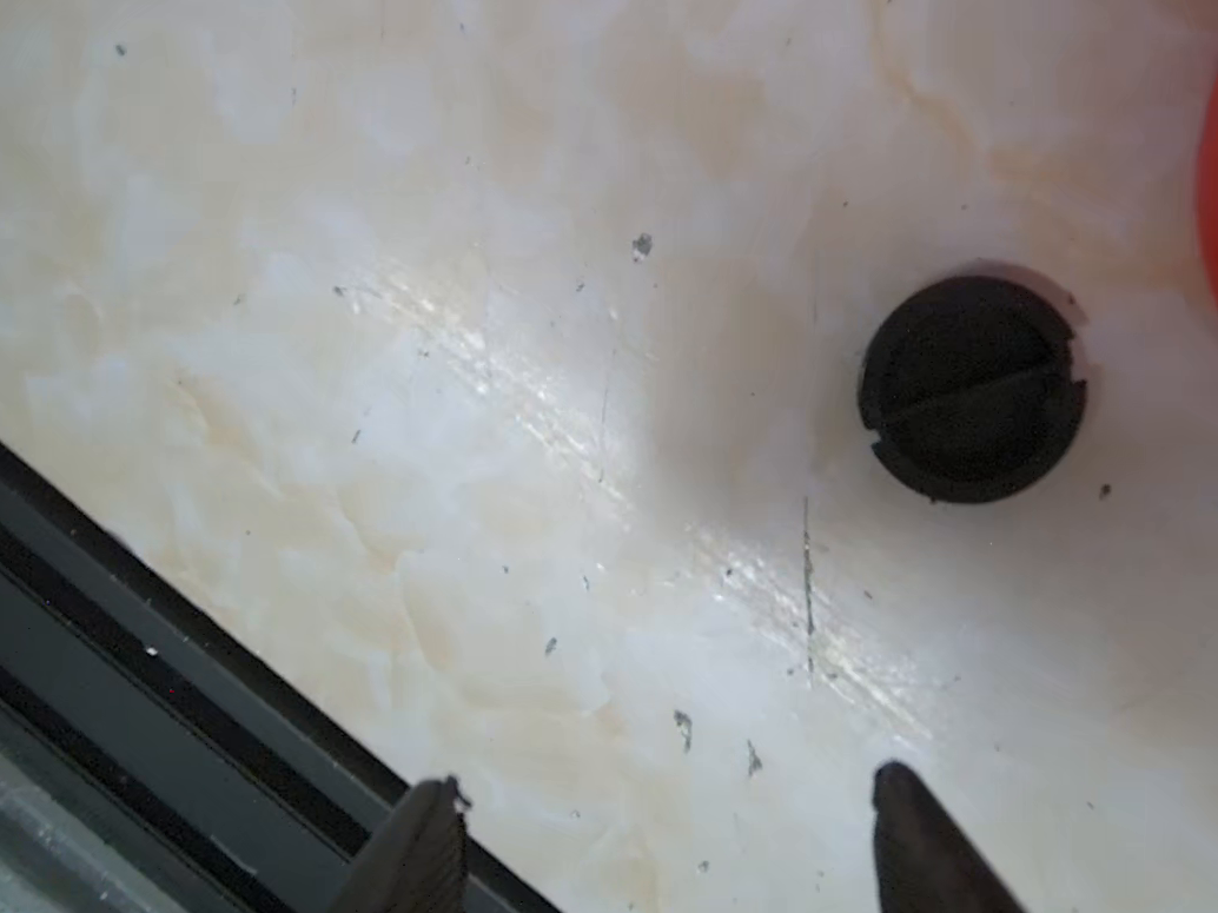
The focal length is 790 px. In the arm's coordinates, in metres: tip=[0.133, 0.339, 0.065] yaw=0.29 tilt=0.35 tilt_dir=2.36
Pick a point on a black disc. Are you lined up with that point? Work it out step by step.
Black disc: at (971, 401)
Going straight down, the gripper lands at: (721, 607)
Offset right in the picture ≈ 0.041 m
Offset up in the picture ≈ 0.041 m
Picture right, in the arm's axes = (cos(yaw), sin(yaw)) = (cos(0.29), sin(0.29)) = (0.958, 0.286)
Picture up, in the arm's axes = (-sin(yaw), cos(yaw)) = (-0.286, 0.958)
Move = offset right × picture right + offset up × picture up = 0.041 × (0.958, 0.286) + 0.041 × (-0.286, 0.958) = (0.028, 0.051) m
Target = tip + move = (0.133, 0.339) + (0.028, 0.051) = (0.161, 0.390) m
Length of the move = √(0.028² + 0.051²) = 0.058 m
Lined up (within 0.02 m)? 0.058 ≥ 0.02, so no
